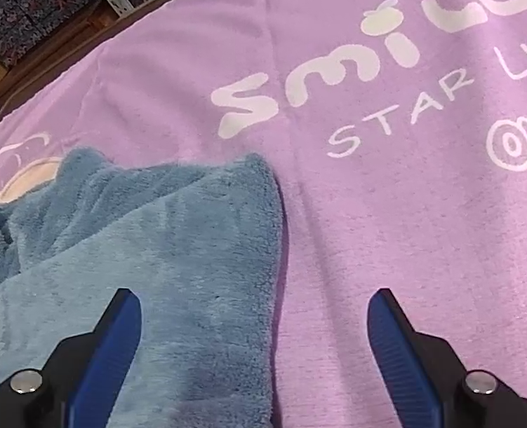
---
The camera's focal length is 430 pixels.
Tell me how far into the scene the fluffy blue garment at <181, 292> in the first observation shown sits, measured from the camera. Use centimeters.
18.3
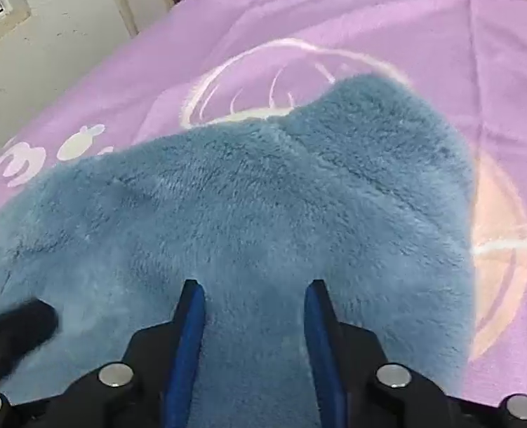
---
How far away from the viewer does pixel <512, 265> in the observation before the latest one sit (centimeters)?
14.0
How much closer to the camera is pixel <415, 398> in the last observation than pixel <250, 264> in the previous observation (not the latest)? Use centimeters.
10.8
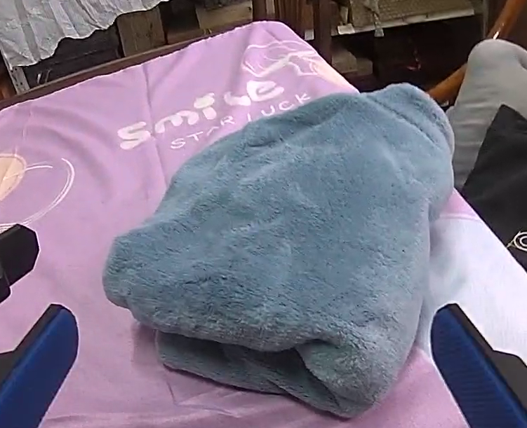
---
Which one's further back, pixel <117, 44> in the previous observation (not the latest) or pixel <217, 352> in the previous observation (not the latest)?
pixel <117, 44> in the previous observation (not the latest)
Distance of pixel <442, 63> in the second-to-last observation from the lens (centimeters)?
30.2
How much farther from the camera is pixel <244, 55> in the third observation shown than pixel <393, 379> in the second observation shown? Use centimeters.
64.2
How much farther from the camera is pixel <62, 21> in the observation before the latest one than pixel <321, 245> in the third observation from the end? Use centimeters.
85.6
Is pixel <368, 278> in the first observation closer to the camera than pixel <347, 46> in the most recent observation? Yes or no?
yes
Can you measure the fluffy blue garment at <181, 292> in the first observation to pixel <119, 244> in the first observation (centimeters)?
5.7
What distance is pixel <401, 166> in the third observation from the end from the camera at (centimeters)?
19.2
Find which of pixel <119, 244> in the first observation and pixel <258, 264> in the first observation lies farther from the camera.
pixel <119, 244> in the first observation
